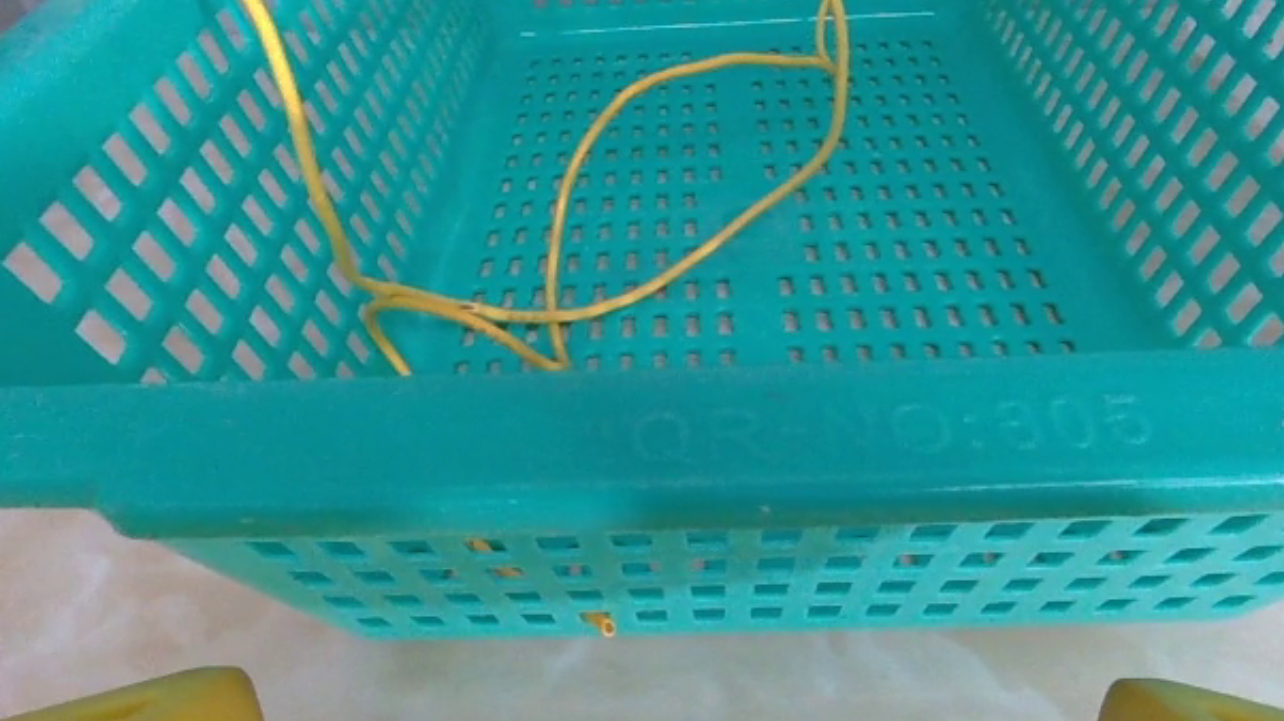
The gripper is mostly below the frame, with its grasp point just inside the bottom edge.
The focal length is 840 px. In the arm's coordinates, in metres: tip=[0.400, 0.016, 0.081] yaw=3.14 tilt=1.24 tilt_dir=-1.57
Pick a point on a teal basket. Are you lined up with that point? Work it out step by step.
Teal basket: pixel (1031, 367)
Where the gripper would land if lowered vertically: (675, 718)
Error right in the image ≈ 0.033 m
Error up in the image ≈ 0.014 m
Image right, in the arm's axes = (cos(yaw), sin(yaw)) = (cos(3.14), sin(3.14)) = (-1.000, 0.002)
Image up, in the arm's axes = (-sin(yaw), cos(yaw)) = (-0.002, -1.000)
Move = error right × image right + error up × image up = 0.033 × (-1.000, 0.002) + 0.014 × (-0.002, -1.000) = (-0.033, -0.014) m
Goal = tip + move = (0.400, 0.016) + (-0.033, -0.014) = (0.367, 0.002) m
Distance to move = √((-0.033)² + (-0.014)²) = 0.036 m
Lined up (within 0.02 m)? 0.036 ≥ 0.02, so no
